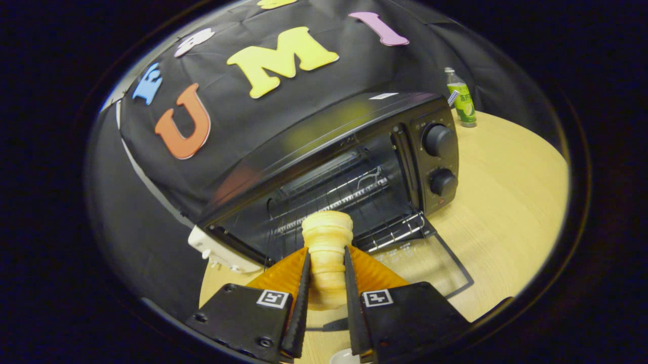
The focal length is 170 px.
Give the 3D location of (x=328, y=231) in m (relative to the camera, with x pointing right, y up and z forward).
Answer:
(0.001, -0.045, 0.150)

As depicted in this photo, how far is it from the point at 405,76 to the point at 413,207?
23.51 inches

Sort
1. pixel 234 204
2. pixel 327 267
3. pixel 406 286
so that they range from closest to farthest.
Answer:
pixel 406 286 → pixel 327 267 → pixel 234 204

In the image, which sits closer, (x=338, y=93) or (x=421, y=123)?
(x=421, y=123)

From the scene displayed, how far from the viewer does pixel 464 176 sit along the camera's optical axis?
22.7 cm

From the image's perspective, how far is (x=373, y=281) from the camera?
0.278 ft

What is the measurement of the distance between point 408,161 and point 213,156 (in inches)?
25.00

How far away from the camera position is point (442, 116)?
0.376ft

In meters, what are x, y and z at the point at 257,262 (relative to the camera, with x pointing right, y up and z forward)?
(-0.104, -0.123, 0.204)

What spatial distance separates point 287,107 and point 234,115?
0.191 metres

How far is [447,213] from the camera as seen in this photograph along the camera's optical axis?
202 mm

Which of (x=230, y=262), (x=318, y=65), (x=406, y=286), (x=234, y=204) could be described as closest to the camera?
(x=406, y=286)

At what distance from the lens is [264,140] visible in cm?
50.8

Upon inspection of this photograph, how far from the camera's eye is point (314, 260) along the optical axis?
0.400ft

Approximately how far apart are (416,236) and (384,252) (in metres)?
0.053

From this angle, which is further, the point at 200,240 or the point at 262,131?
the point at 262,131

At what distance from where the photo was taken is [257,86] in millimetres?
418

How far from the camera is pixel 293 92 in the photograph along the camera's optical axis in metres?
0.443

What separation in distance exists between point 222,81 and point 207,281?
775mm

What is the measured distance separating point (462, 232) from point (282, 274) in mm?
230

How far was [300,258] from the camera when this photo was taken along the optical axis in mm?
122

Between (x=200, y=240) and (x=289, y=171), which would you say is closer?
(x=289, y=171)

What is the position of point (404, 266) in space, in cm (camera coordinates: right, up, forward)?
(10.0, -11.7, 17.9)
